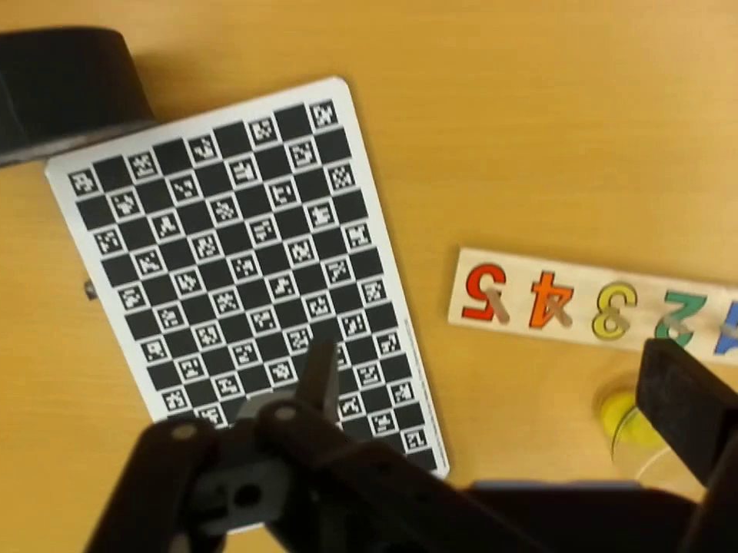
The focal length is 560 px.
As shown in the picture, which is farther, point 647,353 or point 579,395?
point 579,395

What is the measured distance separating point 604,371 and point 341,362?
191 mm

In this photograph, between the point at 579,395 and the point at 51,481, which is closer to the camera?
the point at 579,395

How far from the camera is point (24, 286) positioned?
1.344 ft

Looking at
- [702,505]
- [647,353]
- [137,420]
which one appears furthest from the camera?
[137,420]

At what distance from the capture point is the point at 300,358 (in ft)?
1.318

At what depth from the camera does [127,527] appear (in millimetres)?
85

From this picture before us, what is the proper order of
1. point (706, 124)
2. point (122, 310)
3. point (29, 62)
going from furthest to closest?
point (122, 310)
point (706, 124)
point (29, 62)

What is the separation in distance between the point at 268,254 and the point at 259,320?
0.158 feet

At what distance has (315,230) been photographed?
377 mm

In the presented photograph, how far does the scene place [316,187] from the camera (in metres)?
0.369

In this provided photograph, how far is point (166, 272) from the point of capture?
1.258ft

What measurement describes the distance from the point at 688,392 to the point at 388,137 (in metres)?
0.269

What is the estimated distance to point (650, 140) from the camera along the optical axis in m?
0.356

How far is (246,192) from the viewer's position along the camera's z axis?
0.369 meters

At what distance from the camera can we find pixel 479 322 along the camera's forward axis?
0.389m

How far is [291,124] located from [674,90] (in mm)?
239

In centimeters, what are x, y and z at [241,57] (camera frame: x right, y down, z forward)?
(-8.0, -13.7, 35.5)

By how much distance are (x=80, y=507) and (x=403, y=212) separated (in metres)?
0.359

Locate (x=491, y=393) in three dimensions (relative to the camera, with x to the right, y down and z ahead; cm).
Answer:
(9.1, 8.7, 41.7)

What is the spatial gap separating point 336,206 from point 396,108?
0.240 ft

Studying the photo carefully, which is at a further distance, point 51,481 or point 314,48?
point 51,481

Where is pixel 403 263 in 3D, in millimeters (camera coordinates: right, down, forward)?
(24, -9, 391)
